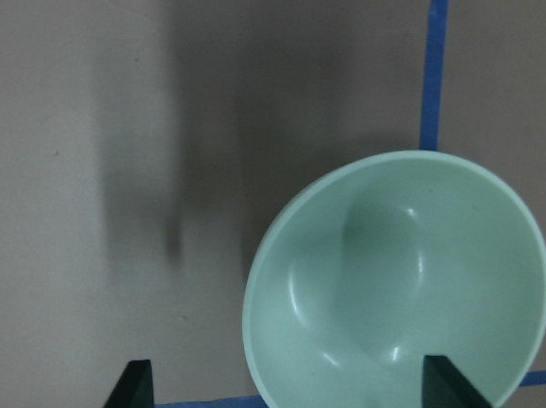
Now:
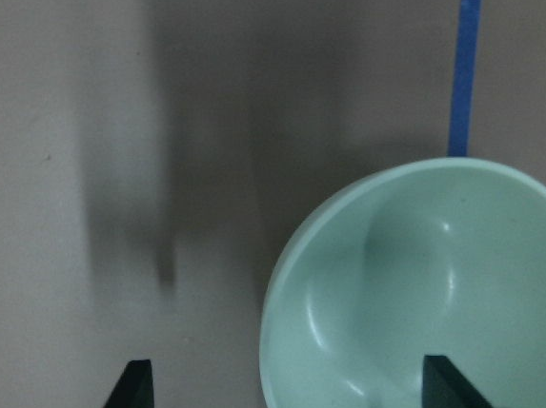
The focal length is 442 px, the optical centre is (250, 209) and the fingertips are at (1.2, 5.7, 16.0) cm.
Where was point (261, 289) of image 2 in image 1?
[248, 272]
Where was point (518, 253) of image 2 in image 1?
[481, 238]
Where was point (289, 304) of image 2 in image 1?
[272, 284]
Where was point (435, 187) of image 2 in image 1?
[404, 177]
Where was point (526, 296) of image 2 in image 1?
[489, 277]
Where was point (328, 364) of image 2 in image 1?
[309, 340]
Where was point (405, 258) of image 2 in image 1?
[379, 241]
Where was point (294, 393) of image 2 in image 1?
[276, 364]
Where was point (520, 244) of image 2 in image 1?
[482, 230]
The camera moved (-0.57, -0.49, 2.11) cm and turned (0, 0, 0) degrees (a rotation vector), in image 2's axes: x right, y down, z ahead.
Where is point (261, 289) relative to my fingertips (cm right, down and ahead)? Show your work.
In image 1: (248, 272)
Lens distortion: small
Without the rotation = (248, 272) rotated by (0, 0, 0) degrees = (248, 272)
Parallax in y = 272 - 289 = -17 px
Pixels from centre = 272 - 209 = 63 px
Depth = (focal length * move down - pixels from centre * move ahead) / parallax = (442 * (-0.49) - 63 * 2.11) / (-17) = (-216.58 - 132.93) / (-17) = -349.51 / (-17) = 20.6 cm
Right of the camera = (x - centre x) * depth / focal length = (261 - 250) * 20.6 / 442 = 0.5 cm
Down from the camera = (y - centre y) * depth / focal length = (289 - 209) * 20.6 / 442 = 3.7 cm
From the fingertips = (right, down, depth) - fingertips = (0.5, 3.7, 20.6) - (1.2, 5.7, 16.0) = (-0.7, -2.0, 4.6) cm
If I closed now, would that point be between the fingertips? no
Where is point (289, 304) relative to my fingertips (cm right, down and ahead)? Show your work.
In image 1: (272, 284)
Lens distortion: small
Without the rotation = (272, 284) rotated by (0, 0, 0) degrees = (272, 284)
Parallax in y = 284 - 304 = -20 px
Pixels from centre = 284 - 209 = 75 px
Depth = (focal length * move down - pixels from centre * move ahead) / parallax = (442 * (-0.49) - 75 * 2.11) / (-20) = (-216.58 - 158.25) / (-20) = -374.83 / (-20) = 18.7 cm
Right of the camera = (x - centre x) * depth / focal length = (289 - 250) * 18.7 / 442 = 1.6 cm
Down from the camera = (y - centre y) * depth / focal length = (304 - 209) * 18.7 / 442 = 4.0 cm
From the fingertips = (right, down, depth) - fingertips = (1.6, 4.0, 18.7) - (1.2, 5.7, 16.0) = (0.4, -1.7, 2.7) cm
If I closed now, would that point be between the fingertips? no
